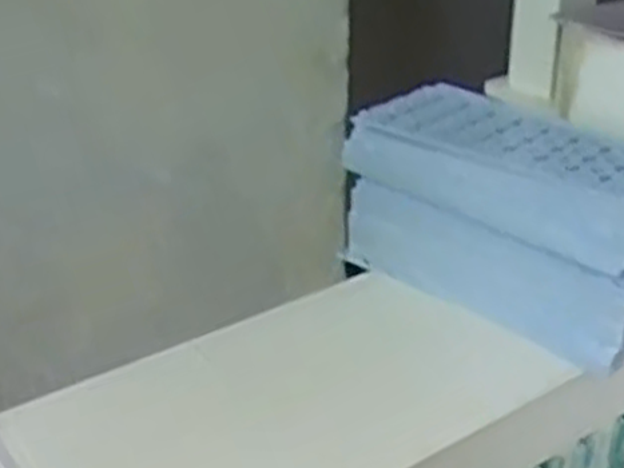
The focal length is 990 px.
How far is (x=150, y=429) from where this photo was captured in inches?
21.09

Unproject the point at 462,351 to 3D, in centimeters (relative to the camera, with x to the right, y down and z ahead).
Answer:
(8.8, 6.8, 57.0)

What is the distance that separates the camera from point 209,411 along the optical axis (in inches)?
21.65

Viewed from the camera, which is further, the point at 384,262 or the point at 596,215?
the point at 384,262

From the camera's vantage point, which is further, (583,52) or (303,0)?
(303,0)

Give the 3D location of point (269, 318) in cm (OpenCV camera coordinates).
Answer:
(-2.4, 4.8, 55.9)

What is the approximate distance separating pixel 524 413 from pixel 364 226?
6.49 inches

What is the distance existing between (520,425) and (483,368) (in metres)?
0.09

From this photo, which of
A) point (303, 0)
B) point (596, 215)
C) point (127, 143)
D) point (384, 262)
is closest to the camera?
point (596, 215)

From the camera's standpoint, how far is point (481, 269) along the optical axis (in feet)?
1.86

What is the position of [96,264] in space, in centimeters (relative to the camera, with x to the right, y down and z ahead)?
(-16.7, 2.3, 77.6)

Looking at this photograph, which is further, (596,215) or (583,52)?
(583,52)

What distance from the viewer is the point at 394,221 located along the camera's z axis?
58.8 centimetres

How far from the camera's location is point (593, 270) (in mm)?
496

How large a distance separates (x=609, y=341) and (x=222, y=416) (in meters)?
0.22

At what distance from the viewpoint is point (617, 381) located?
52.0 cm

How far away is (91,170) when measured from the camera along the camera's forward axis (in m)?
0.84

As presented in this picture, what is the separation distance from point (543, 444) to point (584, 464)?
0.182ft

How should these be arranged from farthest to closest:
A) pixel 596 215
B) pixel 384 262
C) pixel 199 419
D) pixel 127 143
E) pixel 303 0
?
pixel 127 143, pixel 303 0, pixel 384 262, pixel 199 419, pixel 596 215

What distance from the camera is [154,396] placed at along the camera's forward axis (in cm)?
53.5

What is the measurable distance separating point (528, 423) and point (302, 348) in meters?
0.13

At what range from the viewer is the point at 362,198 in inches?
23.24

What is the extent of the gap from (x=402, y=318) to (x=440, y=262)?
5.1 centimetres
